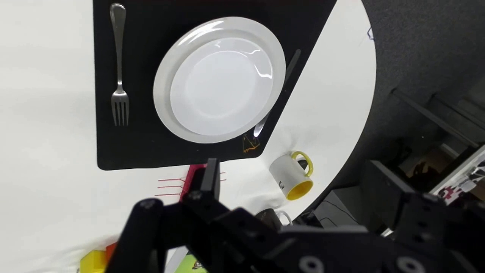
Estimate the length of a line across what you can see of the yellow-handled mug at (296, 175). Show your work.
Physical span ≈ 11.8 cm
Opposite edges: (283, 155), (307, 193)
Span in pixels = √((307 − 283)² + (193 − 155)²) = 45 px
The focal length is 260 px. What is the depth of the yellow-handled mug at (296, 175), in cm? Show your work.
Distance = focal length × physical span ÷ span in pixels = 260 × 11.8 ÷ 45 = 68.2 cm
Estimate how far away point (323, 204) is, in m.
2.83
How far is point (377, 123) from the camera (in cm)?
236.9
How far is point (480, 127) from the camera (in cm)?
221.6
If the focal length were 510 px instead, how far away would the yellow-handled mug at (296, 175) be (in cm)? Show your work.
Distance = focal length × physical span ÷ span in pixels = 510 × 11.8 ÷ 45 = 133.7 cm
